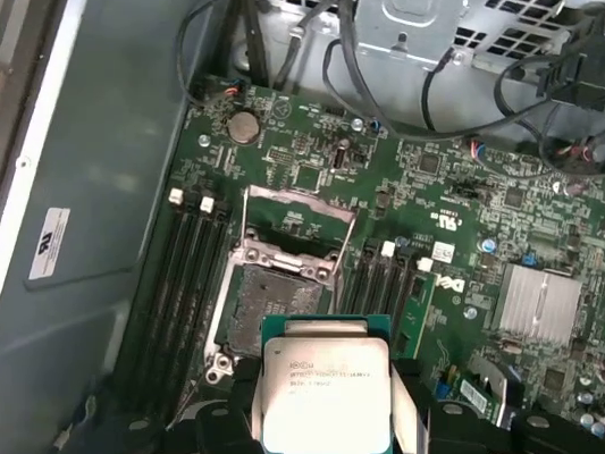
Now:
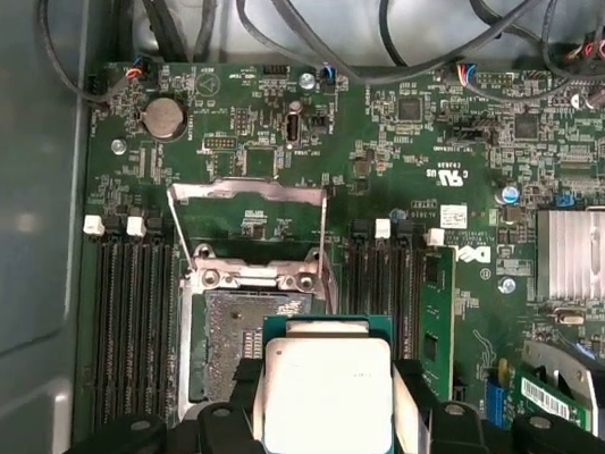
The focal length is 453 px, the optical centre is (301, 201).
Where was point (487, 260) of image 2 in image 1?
[460, 290]
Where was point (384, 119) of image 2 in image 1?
[408, 167]
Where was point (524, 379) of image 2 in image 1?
[464, 381]
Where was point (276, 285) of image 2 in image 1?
[299, 272]
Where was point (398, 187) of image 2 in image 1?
[407, 221]
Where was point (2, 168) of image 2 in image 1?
[133, 145]
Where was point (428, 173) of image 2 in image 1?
[432, 215]
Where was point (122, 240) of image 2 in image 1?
[194, 212]
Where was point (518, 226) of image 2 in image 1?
[489, 270]
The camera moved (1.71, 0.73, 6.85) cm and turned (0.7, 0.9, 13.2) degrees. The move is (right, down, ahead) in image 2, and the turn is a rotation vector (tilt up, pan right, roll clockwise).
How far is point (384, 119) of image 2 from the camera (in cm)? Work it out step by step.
Same point in image 1: (408, 167)
Lens distortion: small
Without the rotation = (408, 167) rotated by (-0.7, -0.9, -13.2) degrees = (391, 150)
Parallax in y = 150 - 119 = 31 px
Pixels from centre = 150 - 201 = -51 px
Depth = (focal length × move down - pixels from centre × move ahead) / parallax = (453 × 0.73 - (-51) × 6.85) / 31 = (330.69 - (-349.35)) / 31 = 680.04 / 31 = 21.9 cm
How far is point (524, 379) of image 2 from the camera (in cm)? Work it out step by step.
Same point in image 1: (464, 381)
Lens distortion: small
Without the rotation = (464, 381) rotated by (-0.7, -0.9, -13.2) degrees = (494, 345)
Parallax in y = 345 - 379 = -34 px
Pixels from centre = 345 - 201 = 144 px
Depth = (focal length × move down - pixels from centre × move ahead) / parallax = (453 × 0.73 - 144 × 6.85) / (-34) = (330.69 - 986.4) / (-34) = -655.71 / (-34) = 19.3 cm
